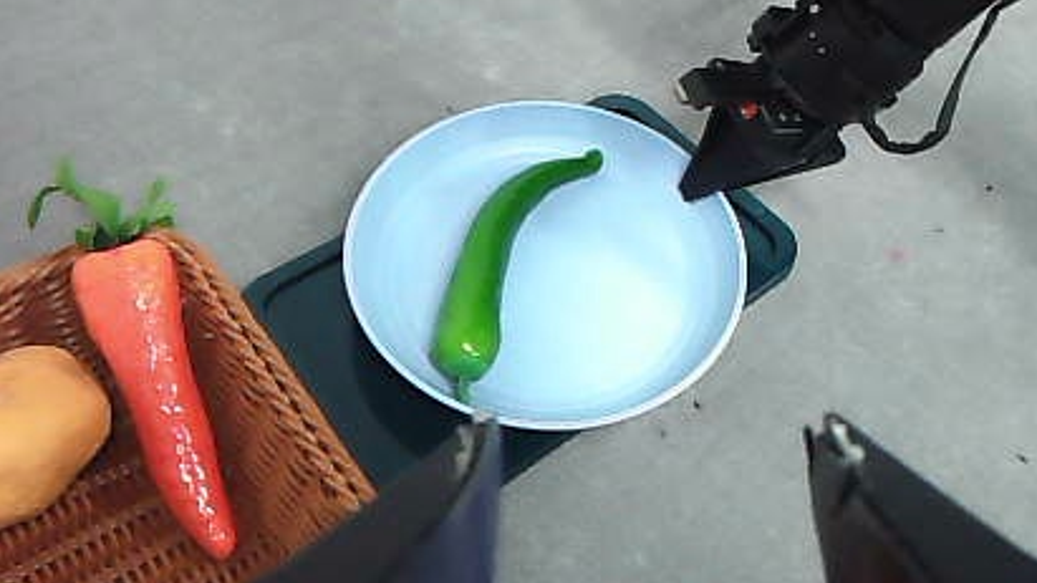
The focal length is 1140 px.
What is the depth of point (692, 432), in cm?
56.1
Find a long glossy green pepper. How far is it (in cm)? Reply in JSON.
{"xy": [465, 349], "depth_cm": 54.5}
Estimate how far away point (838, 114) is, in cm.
54.7
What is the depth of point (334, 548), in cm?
9.7
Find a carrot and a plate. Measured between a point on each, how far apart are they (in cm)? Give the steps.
Carrot: at (127, 291), depth ~ 48.2 cm
Plate: at (626, 273), depth ~ 61.5 cm
Gap across the image ~ 20.5 cm
Depth gap = 61.5 - 48.2 = 13.3 cm
Total distance = sqrt(gap across the image**2 + depth gap**2) = sqrt(20.5**2 + 13.3**2) = 24.4 cm
